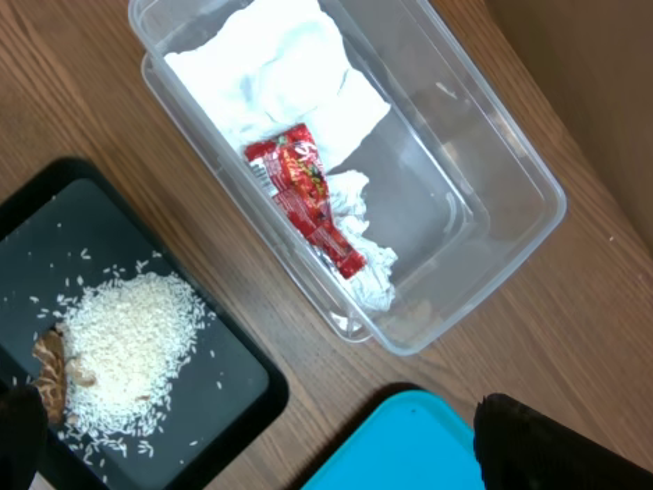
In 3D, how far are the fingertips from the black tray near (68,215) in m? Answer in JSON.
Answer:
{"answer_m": 0.338}
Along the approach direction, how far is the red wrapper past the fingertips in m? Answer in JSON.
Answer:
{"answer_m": 0.303}
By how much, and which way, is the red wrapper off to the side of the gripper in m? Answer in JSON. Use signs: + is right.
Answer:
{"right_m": 0.017}
